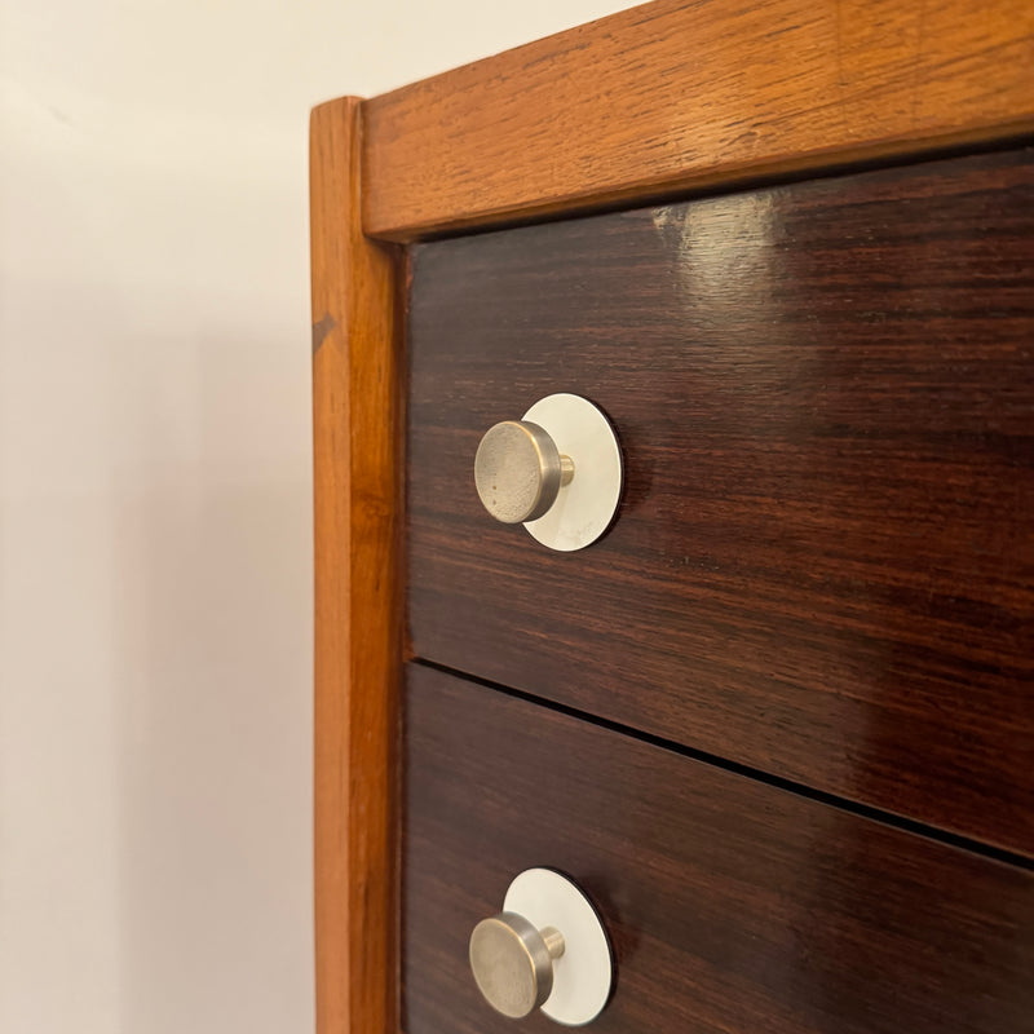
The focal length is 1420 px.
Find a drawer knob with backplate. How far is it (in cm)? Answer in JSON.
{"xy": [543, 951], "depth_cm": 42.3}
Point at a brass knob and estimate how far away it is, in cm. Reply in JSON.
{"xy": [513, 963], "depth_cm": 42.0}
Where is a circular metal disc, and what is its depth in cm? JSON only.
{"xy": [578, 942], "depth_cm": 42.7}
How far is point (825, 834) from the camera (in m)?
0.374
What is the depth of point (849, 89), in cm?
35.2
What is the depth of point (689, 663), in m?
0.399
